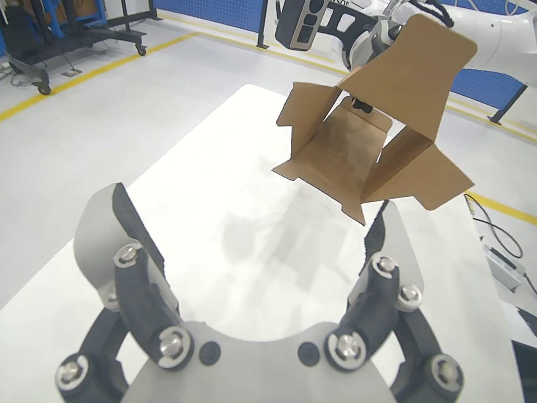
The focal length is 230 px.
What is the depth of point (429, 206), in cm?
17.5
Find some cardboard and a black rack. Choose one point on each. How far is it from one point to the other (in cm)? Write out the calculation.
Cardboard: at (335, 151), depth ≈ 25.8 cm
Black rack: at (27, 50), depth ≈ 151.2 cm
Offset across the image ≈ 202.3 cm
Depth offset = 151.2 − 25.8 = 125.4 cm
Total distance = √(offset across the image² + depth offset²) = √(202.3² + 125.4²) = 238.0 cm
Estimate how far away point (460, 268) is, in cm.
36.4
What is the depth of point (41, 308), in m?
0.216
